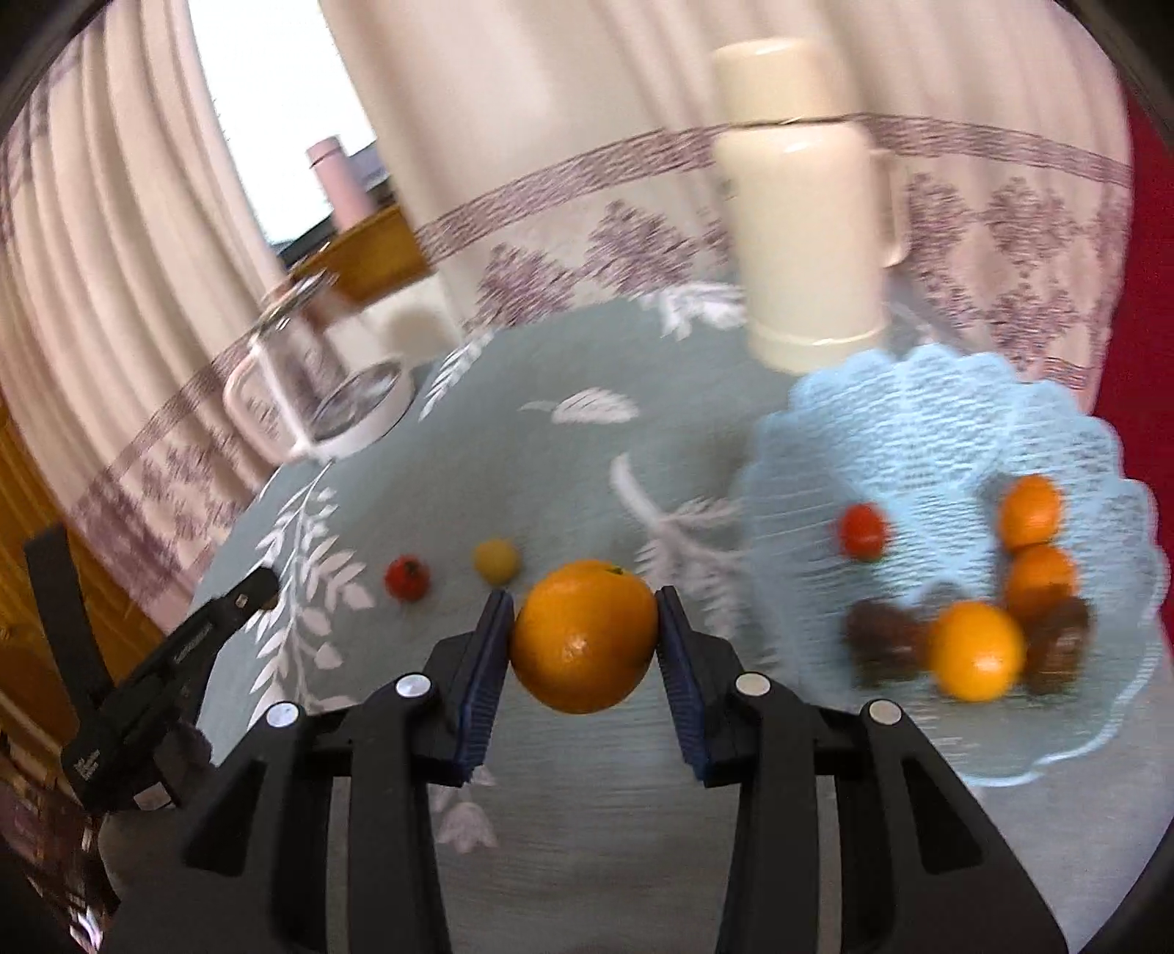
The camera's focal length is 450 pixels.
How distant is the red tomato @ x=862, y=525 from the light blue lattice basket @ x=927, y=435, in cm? 8.1 centimeters
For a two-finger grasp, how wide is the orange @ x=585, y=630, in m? 0.035 meters
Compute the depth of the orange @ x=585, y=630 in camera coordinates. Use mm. 102 millimeters
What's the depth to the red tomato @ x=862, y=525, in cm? 17.5 centimeters
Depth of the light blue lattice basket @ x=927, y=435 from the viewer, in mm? 196 millimeters
